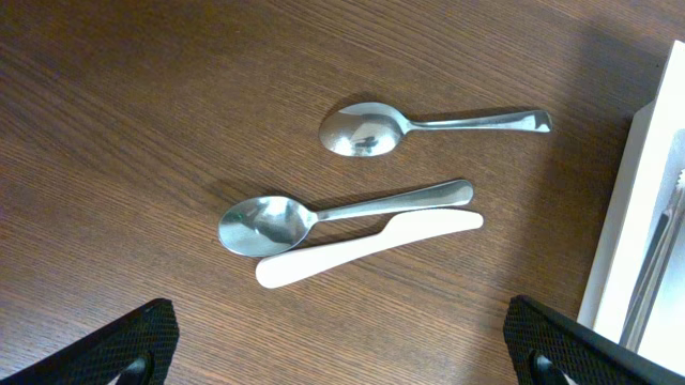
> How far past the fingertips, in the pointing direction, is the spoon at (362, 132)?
19 cm
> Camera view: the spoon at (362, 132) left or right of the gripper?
right
